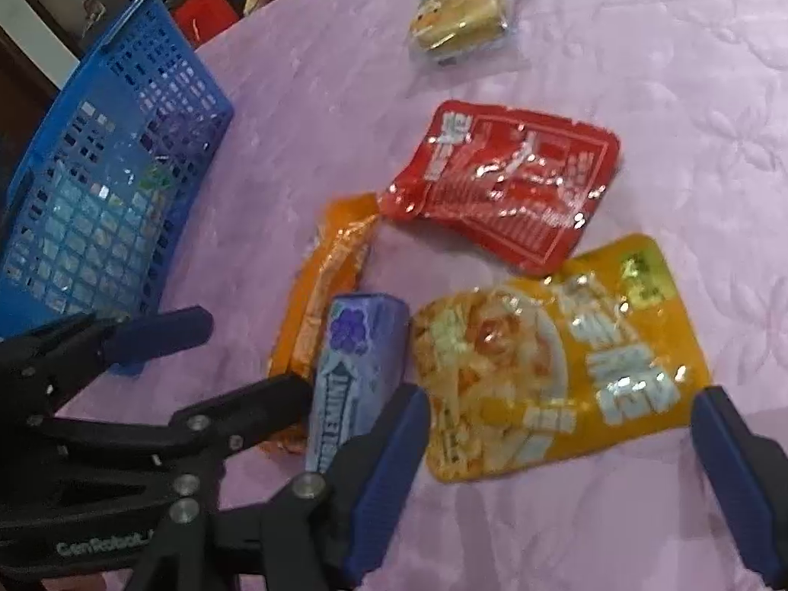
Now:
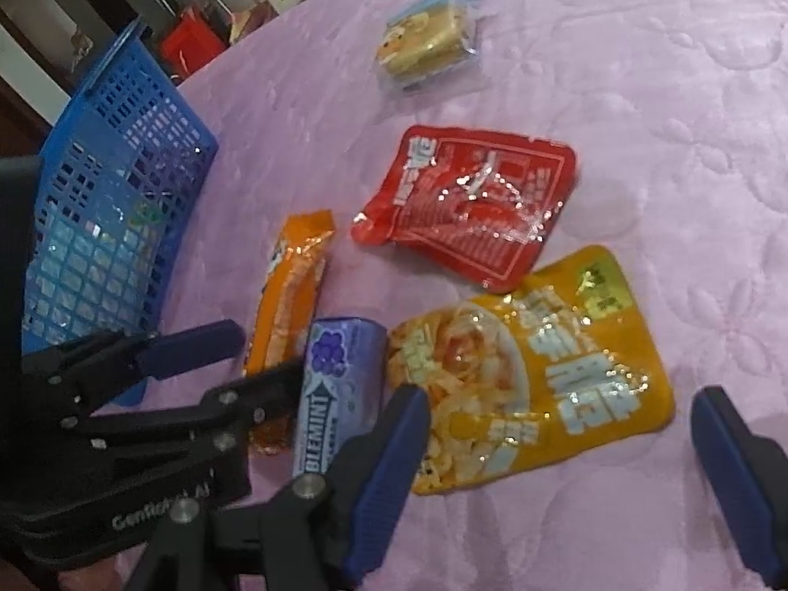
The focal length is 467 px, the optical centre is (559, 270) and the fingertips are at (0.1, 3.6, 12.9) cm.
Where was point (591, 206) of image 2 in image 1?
[634, 194]
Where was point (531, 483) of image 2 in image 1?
[564, 473]
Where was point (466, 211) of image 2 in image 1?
[503, 191]
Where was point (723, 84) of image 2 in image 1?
[766, 83]
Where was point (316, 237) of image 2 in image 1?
[358, 221]
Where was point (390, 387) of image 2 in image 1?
[415, 369]
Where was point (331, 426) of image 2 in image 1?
[351, 407]
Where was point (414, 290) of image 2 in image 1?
[446, 268]
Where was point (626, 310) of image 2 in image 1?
[669, 301]
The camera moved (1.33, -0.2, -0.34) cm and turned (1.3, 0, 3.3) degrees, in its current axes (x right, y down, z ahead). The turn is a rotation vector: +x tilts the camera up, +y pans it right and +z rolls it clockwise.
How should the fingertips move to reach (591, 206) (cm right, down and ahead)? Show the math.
Same point in image 1: (634, 194)
Lens distortion: small
Without the rotation = (634, 194) rotated by (-1.3, 0, -3.3) degrees = (630, 201)
Shift in x = 630 - 591 = 39 px
Pixels from centre = 630 - 559 = 71 px
Depth = (focal length * move right - pixels from centre * move ahead) / shift = (467 * 1.33 - 71 * (-0.34)) / 39 = (621.11 - (-24.14)) / 39 = 645.25 / 39 = 16.5 cm
Right of the camera = (x - centre x) * depth / focal length = (591 - 559) * 16.5 / 467 = 1.1 cm
Down from the camera = (y - centre y) * depth / focal length = (206 - 270) * 16.5 / 467 = -2.3 cm
From the fingertips = (right, down, depth) - fingertips = (1.1, -2.3, 16.5) - (0.1, 3.6, 12.9) = (1.0, -5.9, 3.6) cm
Is that point where the fingertips would close? no
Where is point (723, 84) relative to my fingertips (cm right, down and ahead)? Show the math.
Same point in image 1: (766, 83)
Lens distortion: too large to triangulate
Estimated depth ~ 17.3 cm
Right of the camera ~ 6.8 cm
Down from the camera ~ -7.7 cm
From the fingertips = (right, down, depth) - fingertips = (6.8, -7.7, 17.3) - (0.1, 3.6, 12.9) = (6.7, -11.3, 4.4) cm
Is that point where the fingertips would close? no
